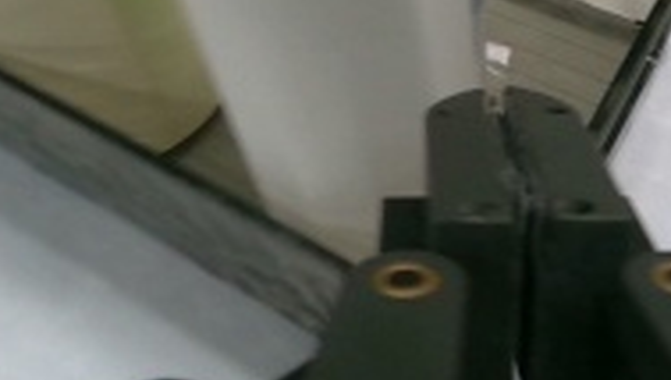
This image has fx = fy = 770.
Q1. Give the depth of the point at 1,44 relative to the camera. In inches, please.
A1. 7.8in

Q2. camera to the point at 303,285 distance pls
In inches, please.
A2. 7.2in

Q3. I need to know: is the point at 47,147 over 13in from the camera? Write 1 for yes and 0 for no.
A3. 0

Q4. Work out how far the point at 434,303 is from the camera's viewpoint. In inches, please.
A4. 2.7in

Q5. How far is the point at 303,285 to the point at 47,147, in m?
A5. 0.092m

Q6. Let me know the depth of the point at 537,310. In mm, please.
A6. 79mm

